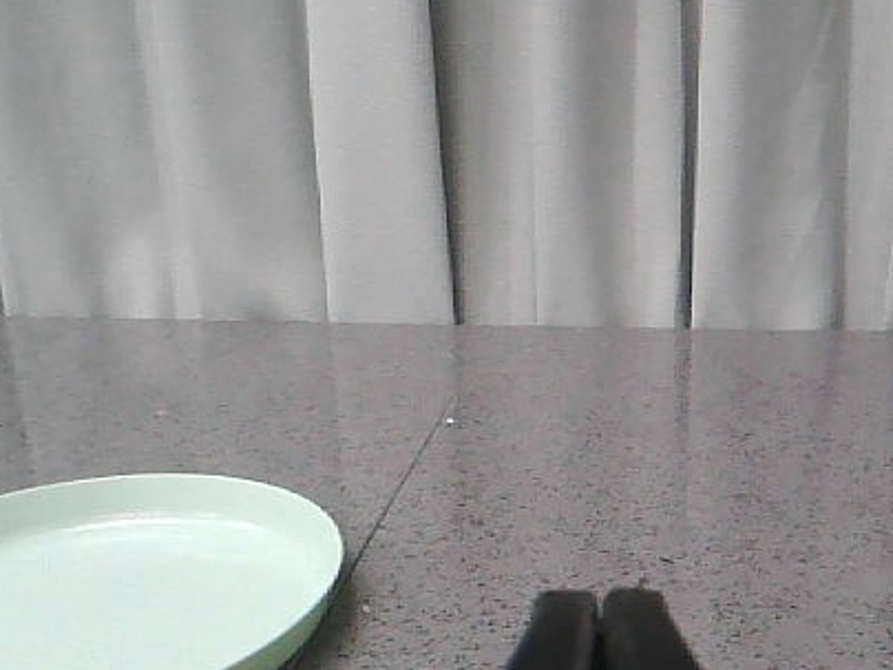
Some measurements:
Query: How far ahead of the fingertips, in the direction they point, is the plate located at (85, 611), in millimetres? No need to be exact. Format: JSON
Result: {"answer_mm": 228}
Query: to reach the plate located at (85, 611) do the jaws go right? Format: JSON
Result: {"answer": false}
